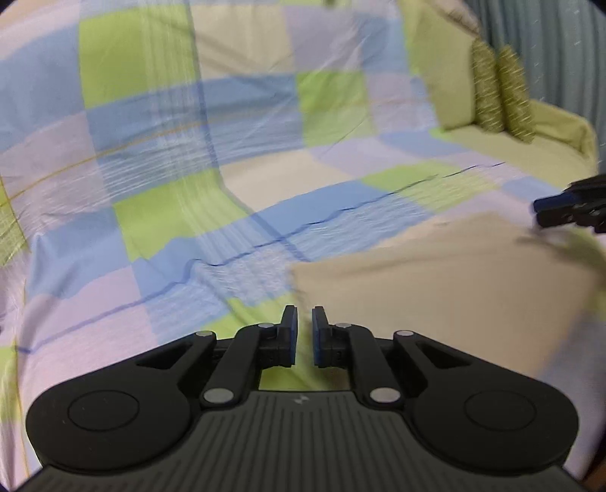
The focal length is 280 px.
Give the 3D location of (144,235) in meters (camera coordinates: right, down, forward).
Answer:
(-0.220, -0.019, 0.348)

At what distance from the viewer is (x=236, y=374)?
0.068m

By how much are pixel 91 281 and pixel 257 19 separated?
0.485 metres

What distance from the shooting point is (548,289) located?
6.80 inches

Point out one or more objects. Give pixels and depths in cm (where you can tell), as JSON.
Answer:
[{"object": "checked cover", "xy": [197, 125], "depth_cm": 40.2}, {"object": "plain beige garment", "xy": [436, 288], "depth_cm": 20.2}, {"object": "striped curtain", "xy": [549, 38]}]

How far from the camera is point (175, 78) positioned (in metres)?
0.347

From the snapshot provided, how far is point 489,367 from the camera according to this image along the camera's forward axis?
6.3 cm

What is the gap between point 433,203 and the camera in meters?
0.342

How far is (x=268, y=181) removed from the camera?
44.3 cm

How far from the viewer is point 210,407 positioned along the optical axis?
56 mm

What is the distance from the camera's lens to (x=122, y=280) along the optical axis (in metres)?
0.267

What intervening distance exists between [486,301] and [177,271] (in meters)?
0.281

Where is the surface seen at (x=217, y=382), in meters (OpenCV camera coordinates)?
(-0.022, 0.034, 0.065)

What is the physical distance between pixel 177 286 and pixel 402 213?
0.262 metres

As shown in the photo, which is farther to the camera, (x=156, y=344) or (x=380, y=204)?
(x=380, y=204)

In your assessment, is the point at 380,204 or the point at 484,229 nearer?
the point at 484,229

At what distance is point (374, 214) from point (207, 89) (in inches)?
12.74
